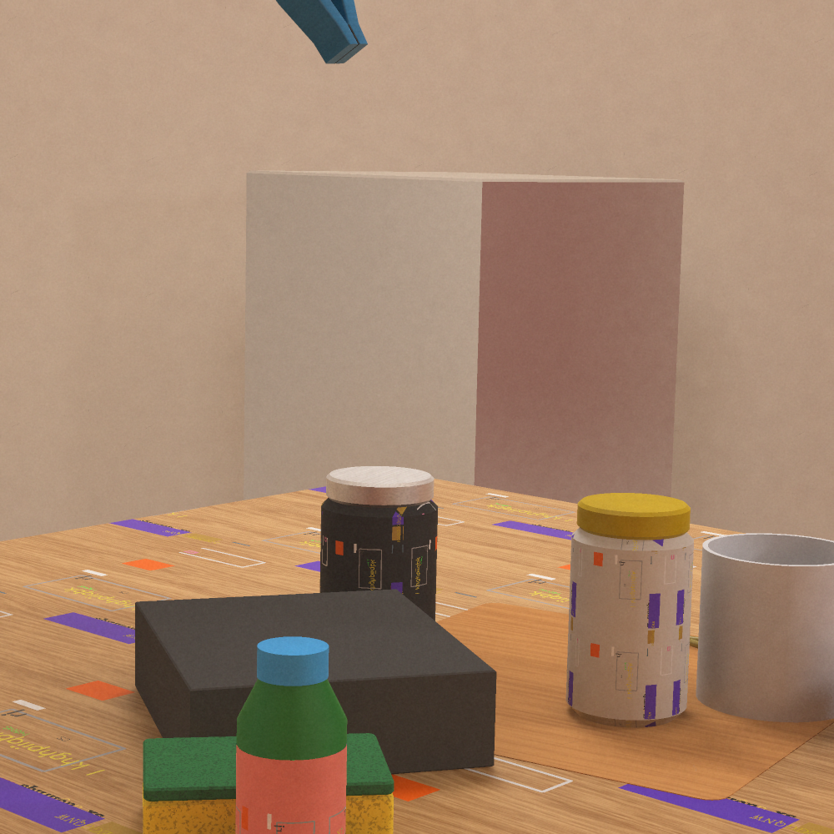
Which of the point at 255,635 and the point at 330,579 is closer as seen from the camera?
the point at 255,635

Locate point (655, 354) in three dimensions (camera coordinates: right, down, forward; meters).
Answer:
(0.370, -0.097, 2.931)

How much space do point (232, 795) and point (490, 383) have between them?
1.833 metres

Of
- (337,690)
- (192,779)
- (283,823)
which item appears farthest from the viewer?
(337,690)

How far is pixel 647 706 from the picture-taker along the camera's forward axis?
40.22 inches

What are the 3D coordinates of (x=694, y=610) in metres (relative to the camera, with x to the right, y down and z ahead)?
(0.191, 0.133, 1.298)

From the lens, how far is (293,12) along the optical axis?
3.904 feet

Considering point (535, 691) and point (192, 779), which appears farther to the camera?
point (535, 691)

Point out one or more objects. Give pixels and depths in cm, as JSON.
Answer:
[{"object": "jar", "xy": [380, 533], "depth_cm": 115.0}]

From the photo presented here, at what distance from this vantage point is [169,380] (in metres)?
3.525

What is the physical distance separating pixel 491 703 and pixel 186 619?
189 millimetres

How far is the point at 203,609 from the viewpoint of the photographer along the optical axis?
3.485ft

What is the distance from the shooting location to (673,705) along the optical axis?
1.030 m

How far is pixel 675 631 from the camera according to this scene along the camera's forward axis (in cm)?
102.3

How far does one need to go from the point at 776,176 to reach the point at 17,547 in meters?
2.384

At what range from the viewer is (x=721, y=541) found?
3.626 ft

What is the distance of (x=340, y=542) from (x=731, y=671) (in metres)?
0.255

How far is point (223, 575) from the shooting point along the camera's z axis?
54.01 inches
